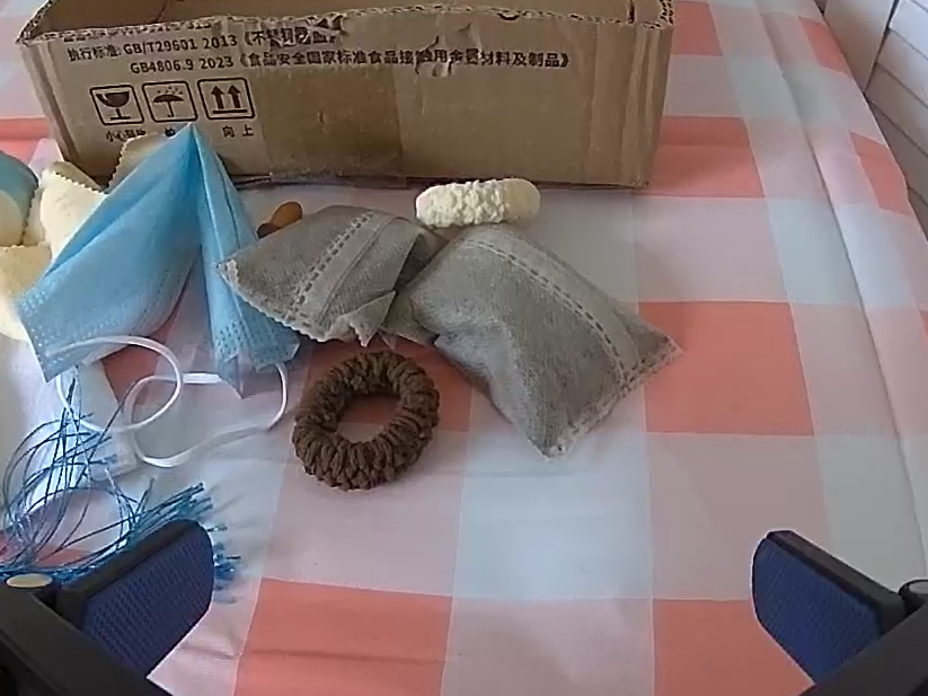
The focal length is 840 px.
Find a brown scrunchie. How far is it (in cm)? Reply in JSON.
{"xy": [342, 463], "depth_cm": 24.2}
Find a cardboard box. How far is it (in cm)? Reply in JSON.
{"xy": [342, 35], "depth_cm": 27.9}
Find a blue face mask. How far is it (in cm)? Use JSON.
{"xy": [173, 213], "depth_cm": 26.5}
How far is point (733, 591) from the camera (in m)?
0.224
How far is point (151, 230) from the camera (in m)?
0.259
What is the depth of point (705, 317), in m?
0.290
